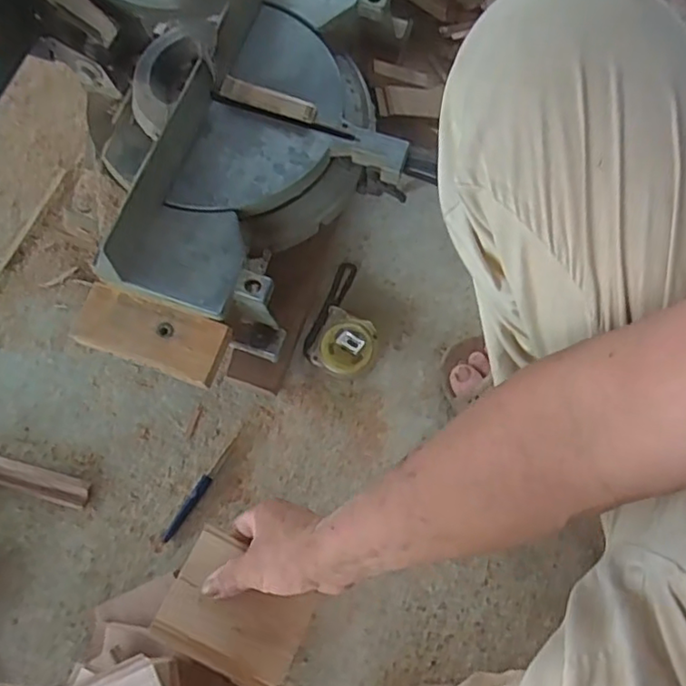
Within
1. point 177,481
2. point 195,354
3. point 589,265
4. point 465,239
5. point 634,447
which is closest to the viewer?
point 634,447

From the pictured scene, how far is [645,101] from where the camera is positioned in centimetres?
30.9

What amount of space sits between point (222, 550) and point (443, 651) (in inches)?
8.96

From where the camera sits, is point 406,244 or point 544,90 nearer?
point 544,90

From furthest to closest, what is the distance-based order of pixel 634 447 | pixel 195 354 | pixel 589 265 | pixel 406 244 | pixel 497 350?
pixel 406 244 > pixel 195 354 > pixel 497 350 > pixel 589 265 > pixel 634 447

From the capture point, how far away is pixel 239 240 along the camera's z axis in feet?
1.955

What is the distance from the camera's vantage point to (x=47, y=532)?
0.605 meters

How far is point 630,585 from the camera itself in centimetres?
38.0

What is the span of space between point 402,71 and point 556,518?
0.580 metres

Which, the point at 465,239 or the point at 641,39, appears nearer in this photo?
the point at 641,39

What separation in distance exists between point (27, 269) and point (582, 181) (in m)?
0.602

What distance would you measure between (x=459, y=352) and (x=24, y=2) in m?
0.526

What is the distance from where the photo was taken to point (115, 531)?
608 millimetres

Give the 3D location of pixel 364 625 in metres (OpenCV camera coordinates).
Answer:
(0.020, 0.267, 0.588)

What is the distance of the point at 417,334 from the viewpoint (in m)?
0.681

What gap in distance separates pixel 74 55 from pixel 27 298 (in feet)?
0.844

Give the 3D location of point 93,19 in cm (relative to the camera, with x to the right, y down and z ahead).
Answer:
(-22.9, -29.7, 57.2)

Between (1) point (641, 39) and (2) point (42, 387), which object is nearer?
(1) point (641, 39)

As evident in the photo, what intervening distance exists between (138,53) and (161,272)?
248 millimetres

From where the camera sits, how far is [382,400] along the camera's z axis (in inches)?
25.92

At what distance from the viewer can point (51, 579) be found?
1.951 ft

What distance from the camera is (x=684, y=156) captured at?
12.30 inches

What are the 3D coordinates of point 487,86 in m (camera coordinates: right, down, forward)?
(0.077, -0.136, 0.330)
